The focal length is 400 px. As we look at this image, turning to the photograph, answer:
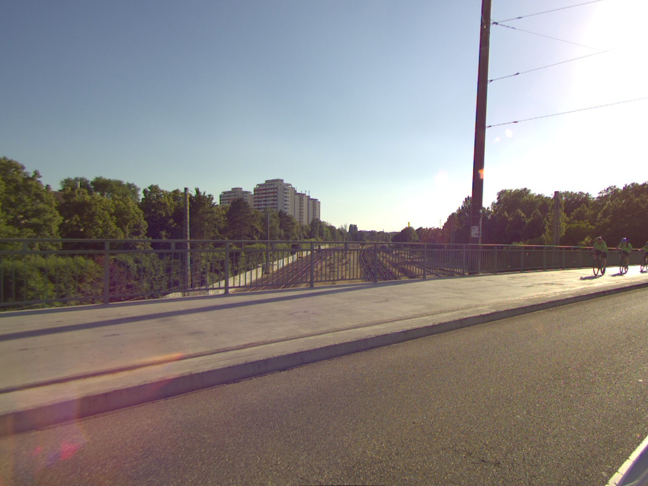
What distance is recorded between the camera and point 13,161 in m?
43.4

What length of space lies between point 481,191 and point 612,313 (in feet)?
28.1

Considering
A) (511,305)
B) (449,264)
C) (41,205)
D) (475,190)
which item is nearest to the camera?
(511,305)

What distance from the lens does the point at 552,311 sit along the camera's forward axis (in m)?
8.57

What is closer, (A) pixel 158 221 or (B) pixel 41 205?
(B) pixel 41 205

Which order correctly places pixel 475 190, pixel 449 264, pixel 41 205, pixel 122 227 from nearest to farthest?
1. pixel 449 264
2. pixel 475 190
3. pixel 41 205
4. pixel 122 227

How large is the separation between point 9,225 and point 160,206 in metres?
34.0

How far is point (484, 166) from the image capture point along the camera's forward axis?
16064 mm

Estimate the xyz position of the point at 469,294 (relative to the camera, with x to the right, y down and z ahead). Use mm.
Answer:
(3551, 1200, 9641)

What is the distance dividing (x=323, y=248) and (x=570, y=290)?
22.8 feet

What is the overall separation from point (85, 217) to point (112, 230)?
12.2ft

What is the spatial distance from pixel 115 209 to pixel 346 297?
64571mm

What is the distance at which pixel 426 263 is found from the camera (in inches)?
541

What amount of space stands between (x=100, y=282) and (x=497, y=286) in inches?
1503

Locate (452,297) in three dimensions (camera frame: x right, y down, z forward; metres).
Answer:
(2.91, 1.20, 8.96)

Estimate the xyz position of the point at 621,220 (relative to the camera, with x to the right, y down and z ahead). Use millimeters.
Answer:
(48792, -3535, 63610)

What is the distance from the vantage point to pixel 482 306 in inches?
316

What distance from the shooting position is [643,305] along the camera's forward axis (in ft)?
31.4

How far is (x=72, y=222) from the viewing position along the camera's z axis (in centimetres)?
5243

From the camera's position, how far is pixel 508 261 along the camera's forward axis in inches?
676

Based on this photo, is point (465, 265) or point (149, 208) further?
point (149, 208)

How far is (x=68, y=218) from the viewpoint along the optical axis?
52923 millimetres

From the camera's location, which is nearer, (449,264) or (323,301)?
(323,301)
